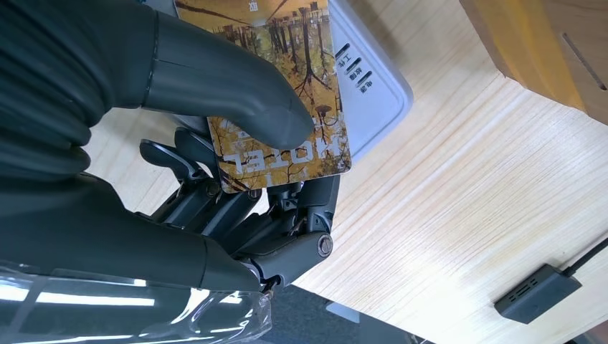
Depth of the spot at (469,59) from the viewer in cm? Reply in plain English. I'd estimate 18.2 cm.
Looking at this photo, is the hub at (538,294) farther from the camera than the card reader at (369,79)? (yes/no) yes
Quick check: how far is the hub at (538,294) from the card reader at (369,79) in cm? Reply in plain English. It comes to 30.3 cm.
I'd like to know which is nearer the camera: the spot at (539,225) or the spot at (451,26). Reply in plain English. I'd say the spot at (451,26).
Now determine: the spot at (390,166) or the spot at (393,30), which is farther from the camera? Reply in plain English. The spot at (390,166) is the more distant one.
